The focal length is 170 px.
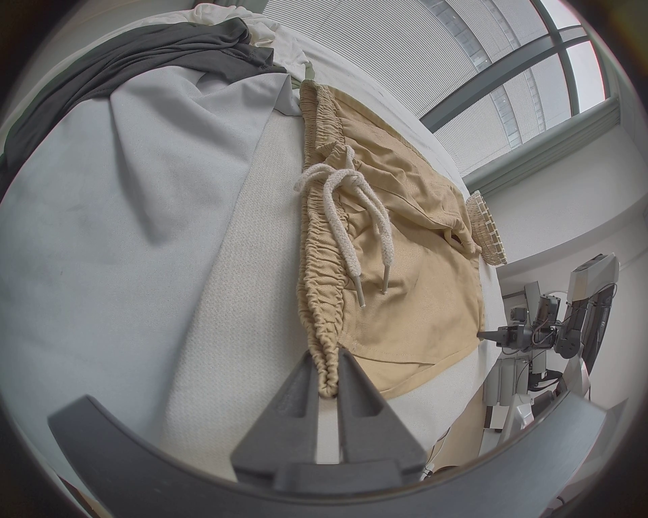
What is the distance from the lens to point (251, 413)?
2.81 inches

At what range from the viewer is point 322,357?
7.3cm

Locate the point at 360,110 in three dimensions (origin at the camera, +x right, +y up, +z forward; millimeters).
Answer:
(61, 246, 231)

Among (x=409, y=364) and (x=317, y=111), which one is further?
(x=317, y=111)

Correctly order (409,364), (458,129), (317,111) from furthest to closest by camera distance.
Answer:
(458,129), (317,111), (409,364)

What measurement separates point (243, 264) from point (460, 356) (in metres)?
0.306

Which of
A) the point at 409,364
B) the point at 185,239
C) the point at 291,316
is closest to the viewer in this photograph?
the point at 185,239

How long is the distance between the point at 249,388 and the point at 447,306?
0.246m

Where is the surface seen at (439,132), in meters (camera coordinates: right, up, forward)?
(0.916, 0.999, 1.022)

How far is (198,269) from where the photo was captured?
7.7 cm

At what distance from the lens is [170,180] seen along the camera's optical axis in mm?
70

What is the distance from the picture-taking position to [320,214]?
111 millimetres

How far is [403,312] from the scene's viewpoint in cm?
14.4

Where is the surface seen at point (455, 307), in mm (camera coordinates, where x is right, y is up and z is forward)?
(203, -74, 223)

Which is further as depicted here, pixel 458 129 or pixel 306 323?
pixel 458 129

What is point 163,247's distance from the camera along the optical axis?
0.067 m

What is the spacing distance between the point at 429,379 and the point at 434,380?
0.068 ft

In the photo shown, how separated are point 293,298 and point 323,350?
0.137 feet

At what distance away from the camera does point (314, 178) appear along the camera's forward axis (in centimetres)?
11.7

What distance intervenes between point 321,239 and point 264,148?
4.06 inches

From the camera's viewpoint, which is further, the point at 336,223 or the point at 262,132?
the point at 262,132

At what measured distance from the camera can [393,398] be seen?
0.116 m

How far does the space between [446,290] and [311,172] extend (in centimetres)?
23.9
